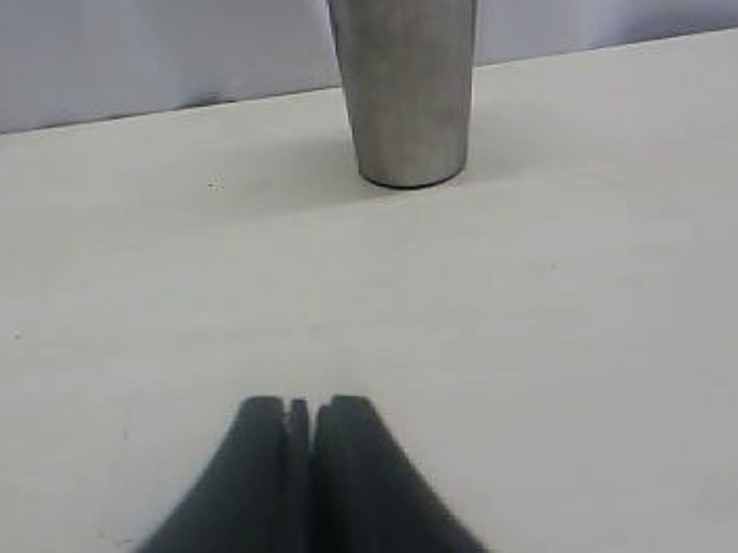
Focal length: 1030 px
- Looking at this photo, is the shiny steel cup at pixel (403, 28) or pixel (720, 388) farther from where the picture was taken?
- The shiny steel cup at pixel (403, 28)
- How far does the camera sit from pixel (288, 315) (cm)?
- 46.7 centimetres
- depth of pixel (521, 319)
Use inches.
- 17.6 inches
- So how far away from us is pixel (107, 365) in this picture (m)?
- 0.450 metres
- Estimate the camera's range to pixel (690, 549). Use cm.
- 33.8 centimetres
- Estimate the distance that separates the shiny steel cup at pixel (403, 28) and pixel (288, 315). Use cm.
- 15.1 centimetres
